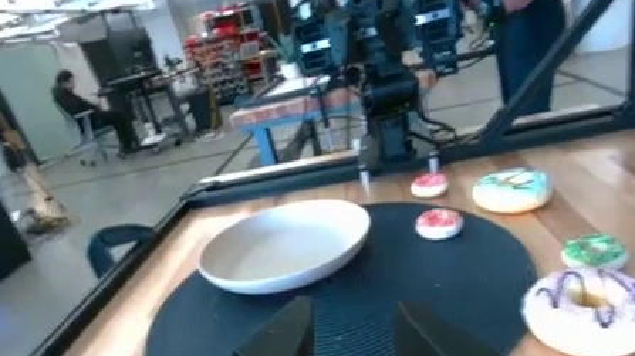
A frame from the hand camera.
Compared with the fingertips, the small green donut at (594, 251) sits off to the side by 22.1 cm right.
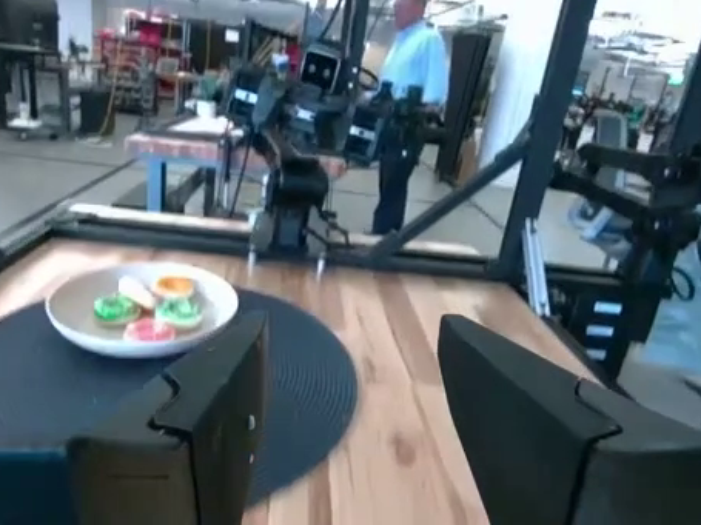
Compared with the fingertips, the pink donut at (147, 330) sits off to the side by 18.4 cm left.
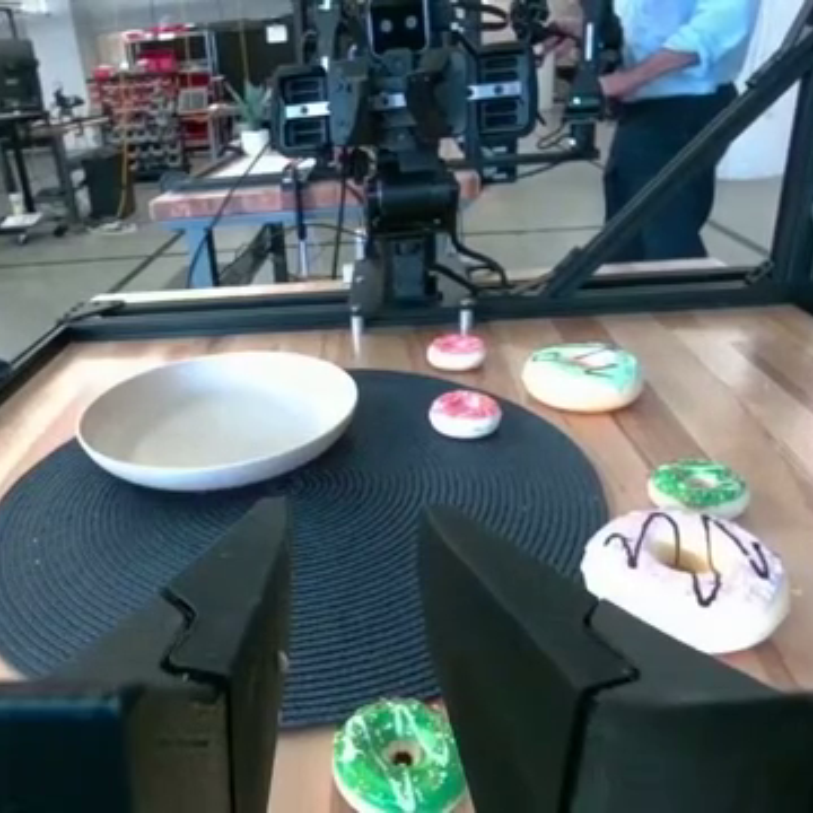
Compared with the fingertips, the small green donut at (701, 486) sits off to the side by 20.8 cm right.
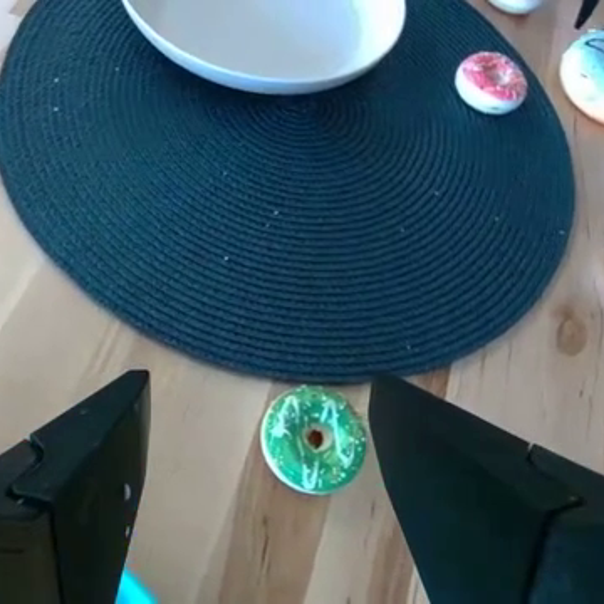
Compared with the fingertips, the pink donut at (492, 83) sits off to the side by 17.6 cm right.
